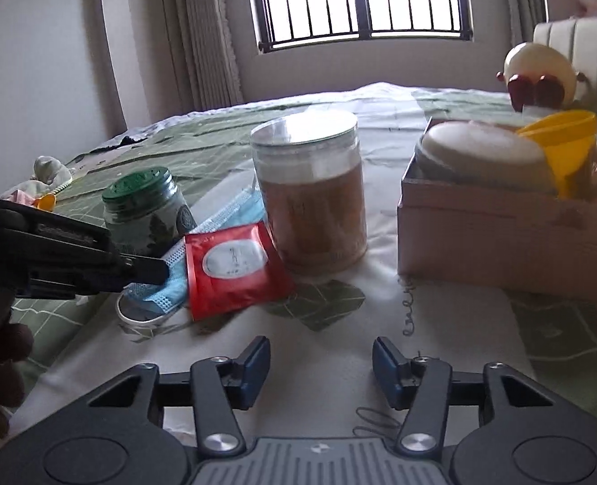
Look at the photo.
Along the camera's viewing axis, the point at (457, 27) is 1.616 m out.
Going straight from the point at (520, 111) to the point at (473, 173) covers 0.744 m.
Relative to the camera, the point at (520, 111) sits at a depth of 0.672 m.
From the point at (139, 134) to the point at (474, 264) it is 1.259 m.
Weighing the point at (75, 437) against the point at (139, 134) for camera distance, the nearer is the point at (75, 437).
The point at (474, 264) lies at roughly 0.185 m from the camera.
